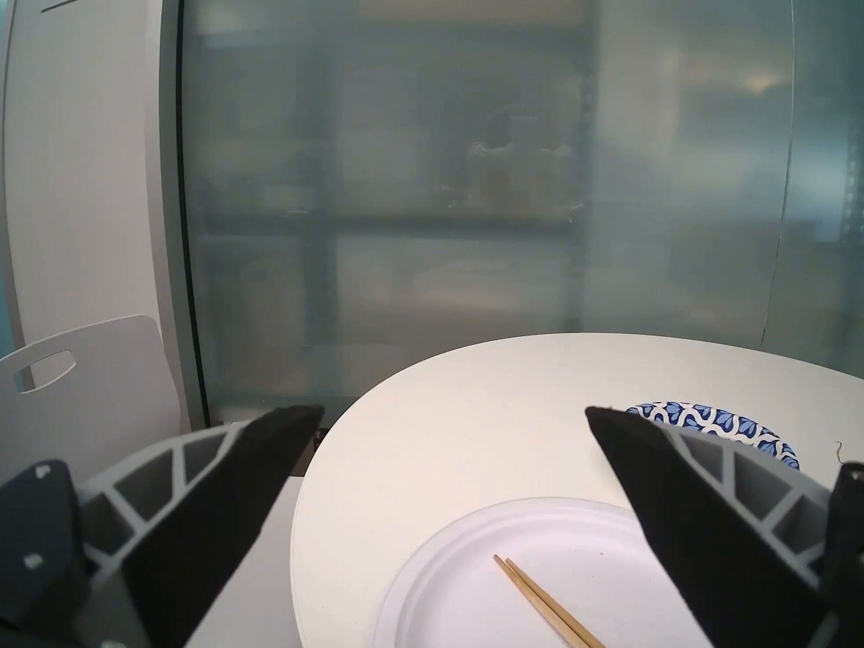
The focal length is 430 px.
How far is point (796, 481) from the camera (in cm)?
6.3
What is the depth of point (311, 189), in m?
0.910
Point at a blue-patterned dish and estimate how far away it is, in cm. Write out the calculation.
Position in the image: (699, 417)
Edges: (650, 402), (792, 450)
Apparent span = sqrt((792 - 650)**2 + (450 - 402)**2) = 150 px
Physical span ~ 15.5 cm
Distance = focal length * physical span / apparent span = 430 * 15.5 / 150 = 44.4 cm
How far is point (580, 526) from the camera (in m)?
0.338
